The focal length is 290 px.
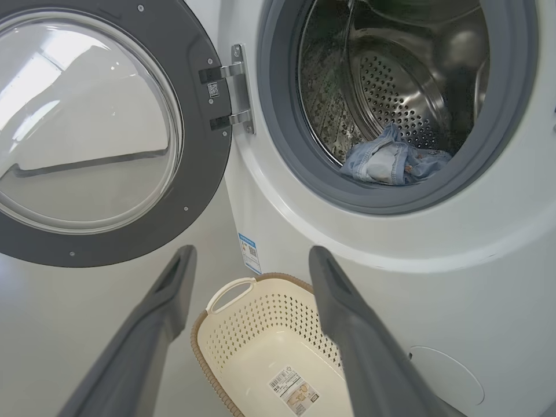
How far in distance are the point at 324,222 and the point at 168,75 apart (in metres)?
0.32

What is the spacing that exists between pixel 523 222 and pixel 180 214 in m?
0.44

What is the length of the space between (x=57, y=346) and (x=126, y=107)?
22.35 inches

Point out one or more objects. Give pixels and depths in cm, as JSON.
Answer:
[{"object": "door", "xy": [58, 121], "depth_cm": 33.7}]

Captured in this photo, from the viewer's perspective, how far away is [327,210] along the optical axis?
453 millimetres

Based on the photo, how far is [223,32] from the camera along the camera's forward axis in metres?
0.41

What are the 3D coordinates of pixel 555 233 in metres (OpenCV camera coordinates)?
(0.226, 0.020, 0.250)

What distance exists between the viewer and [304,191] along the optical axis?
1.545 feet

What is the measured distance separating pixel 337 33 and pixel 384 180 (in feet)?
1.15

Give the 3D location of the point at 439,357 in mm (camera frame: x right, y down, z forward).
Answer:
(212, 196, 394)

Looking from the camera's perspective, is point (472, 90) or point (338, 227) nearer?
point (338, 227)

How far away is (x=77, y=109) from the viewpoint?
342 millimetres

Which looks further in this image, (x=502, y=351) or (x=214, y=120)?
(x=214, y=120)

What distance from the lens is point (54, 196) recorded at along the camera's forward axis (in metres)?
0.37

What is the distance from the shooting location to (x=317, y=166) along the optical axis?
0.46 meters

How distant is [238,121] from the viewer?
1.524 feet

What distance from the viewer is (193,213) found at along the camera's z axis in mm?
493

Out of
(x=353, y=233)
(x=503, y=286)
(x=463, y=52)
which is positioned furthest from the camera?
(x=463, y=52)
